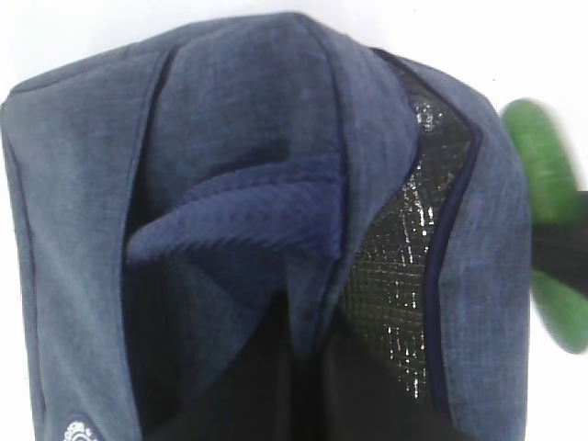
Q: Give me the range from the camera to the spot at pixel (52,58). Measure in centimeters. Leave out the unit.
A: 26.4
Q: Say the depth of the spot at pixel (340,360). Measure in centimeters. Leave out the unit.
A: 8.4
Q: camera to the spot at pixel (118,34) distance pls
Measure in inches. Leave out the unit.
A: 11.0
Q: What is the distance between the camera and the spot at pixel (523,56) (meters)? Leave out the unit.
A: 0.417
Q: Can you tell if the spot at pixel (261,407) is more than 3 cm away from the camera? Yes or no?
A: yes
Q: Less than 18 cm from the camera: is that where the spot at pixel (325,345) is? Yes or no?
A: yes
